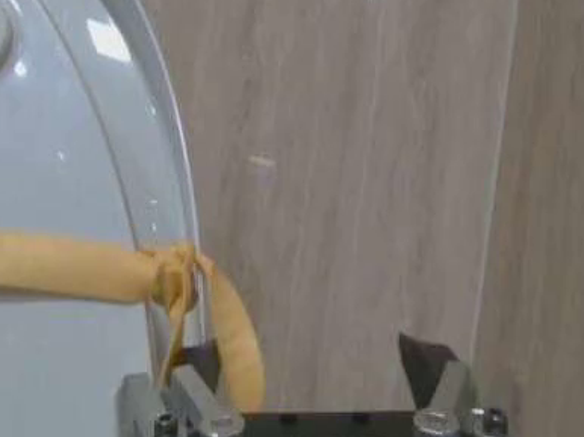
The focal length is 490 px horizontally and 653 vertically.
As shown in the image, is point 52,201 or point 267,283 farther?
point 267,283

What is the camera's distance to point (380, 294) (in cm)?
50.5

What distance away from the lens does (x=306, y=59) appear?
51.4cm

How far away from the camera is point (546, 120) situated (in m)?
0.509

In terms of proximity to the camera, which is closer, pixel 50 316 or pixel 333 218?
pixel 50 316

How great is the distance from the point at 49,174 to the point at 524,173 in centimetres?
47.8

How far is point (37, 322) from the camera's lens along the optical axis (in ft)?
0.603

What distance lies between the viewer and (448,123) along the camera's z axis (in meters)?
0.522

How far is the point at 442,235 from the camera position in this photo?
0.513m

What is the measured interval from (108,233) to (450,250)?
39.9 centimetres

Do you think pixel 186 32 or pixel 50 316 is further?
pixel 186 32

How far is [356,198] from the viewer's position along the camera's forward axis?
0.509 meters

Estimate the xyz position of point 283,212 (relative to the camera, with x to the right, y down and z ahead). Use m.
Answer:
(-0.008, -0.006, 0.505)

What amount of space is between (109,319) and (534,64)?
50.6 centimetres

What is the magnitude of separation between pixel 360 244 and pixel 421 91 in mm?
141

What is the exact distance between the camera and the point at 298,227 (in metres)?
0.504

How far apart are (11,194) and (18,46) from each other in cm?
5.0

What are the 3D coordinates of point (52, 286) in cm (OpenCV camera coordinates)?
(-9.1, 1.9, 18.5)

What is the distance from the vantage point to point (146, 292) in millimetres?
193

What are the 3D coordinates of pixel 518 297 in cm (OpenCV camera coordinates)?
(23.9, 6.2, 51.0)

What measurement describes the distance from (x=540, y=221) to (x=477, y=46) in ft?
0.517
